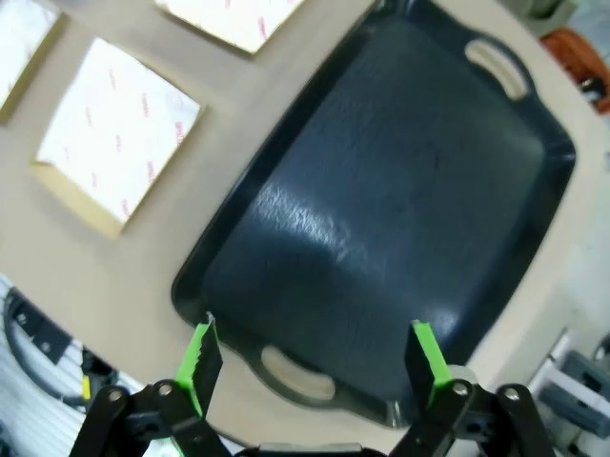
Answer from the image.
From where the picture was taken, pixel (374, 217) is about 31.0cm away.
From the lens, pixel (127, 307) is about 29.4cm away.
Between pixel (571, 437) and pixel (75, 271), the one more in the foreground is pixel (75, 271).
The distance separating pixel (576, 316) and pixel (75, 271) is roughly 137.7cm.
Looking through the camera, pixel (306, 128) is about 29.4cm away.
